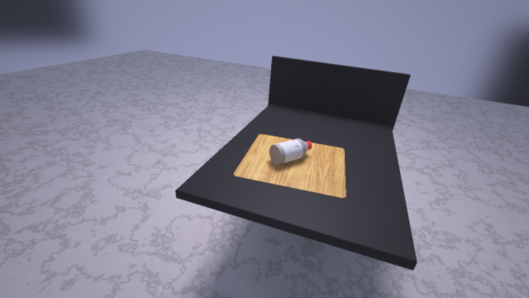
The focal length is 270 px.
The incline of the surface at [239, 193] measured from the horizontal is 0°.
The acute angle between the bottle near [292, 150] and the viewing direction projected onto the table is 53°.
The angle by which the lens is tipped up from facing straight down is 62°.
